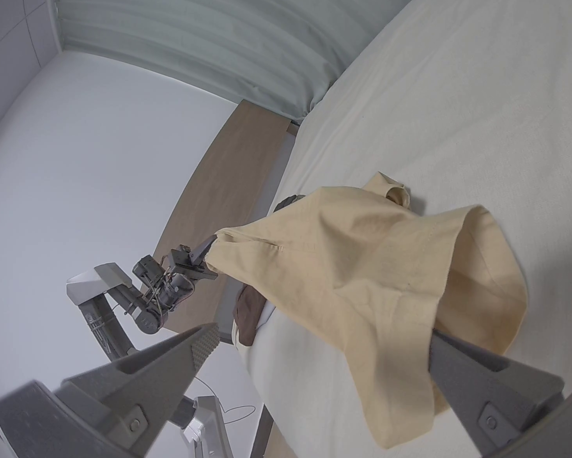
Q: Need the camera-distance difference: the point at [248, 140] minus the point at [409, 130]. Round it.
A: 0.97 meters
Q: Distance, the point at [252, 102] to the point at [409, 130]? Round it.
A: 1.35 meters
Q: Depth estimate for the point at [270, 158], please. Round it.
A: 1.26 meters
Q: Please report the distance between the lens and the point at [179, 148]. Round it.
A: 1.16 meters
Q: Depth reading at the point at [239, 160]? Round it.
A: 1.19 meters
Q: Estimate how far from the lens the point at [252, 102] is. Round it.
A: 1.31 meters
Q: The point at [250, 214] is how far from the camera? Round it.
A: 1.14 meters
